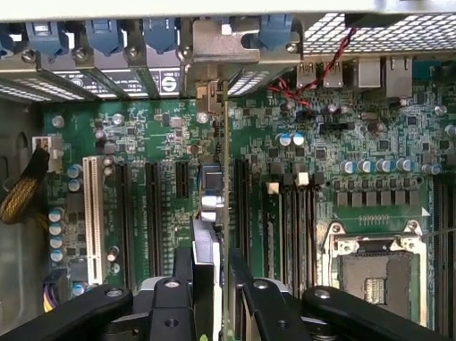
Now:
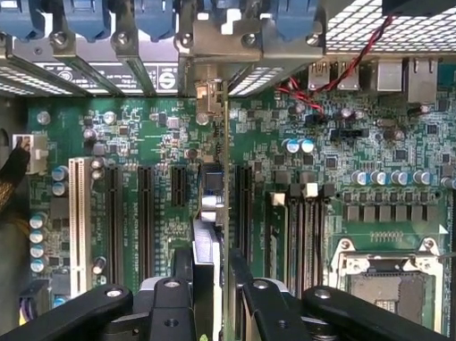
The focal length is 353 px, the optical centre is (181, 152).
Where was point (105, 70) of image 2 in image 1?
[113, 77]
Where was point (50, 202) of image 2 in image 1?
[66, 197]
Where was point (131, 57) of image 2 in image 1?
[141, 67]
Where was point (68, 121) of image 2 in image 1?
[80, 124]
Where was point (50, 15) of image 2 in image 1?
[72, 34]
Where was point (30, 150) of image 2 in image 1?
[49, 150]
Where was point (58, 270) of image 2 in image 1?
[75, 260]
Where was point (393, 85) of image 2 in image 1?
[373, 81]
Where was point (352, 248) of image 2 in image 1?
[342, 231]
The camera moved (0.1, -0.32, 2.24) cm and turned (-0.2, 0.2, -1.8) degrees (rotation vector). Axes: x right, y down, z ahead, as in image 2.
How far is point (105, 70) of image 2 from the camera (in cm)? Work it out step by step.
Match in image 1: (113, 77)
Lens distortion: small
Corrected for the turn = (113, 77) rotated by (0.2, -0.2, 1.8) degrees = (114, 74)
Disparity in x = 114 - 105 = 9 px, too small to triangulate
Estimated depth ≈ 14.5 cm
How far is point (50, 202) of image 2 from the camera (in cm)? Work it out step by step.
Match in image 1: (66, 197)
Lens distortion: small
Corrected for the turn = (66, 197) rotated by (0.2, -0.2, 1.8) degrees = (63, 192)
Disparity in x = 63 - 50 = 13 px
Pixels from centre = 63 - 181 = -118 px
Depth = (focal length * move right - pixels from centre * move ahead) / disparity = (353 * 0.1 - (-118) * 2.24) / 13 = (35.3 - (-264.32)) / 13 = 299.62 / 13 = 23.0 cm
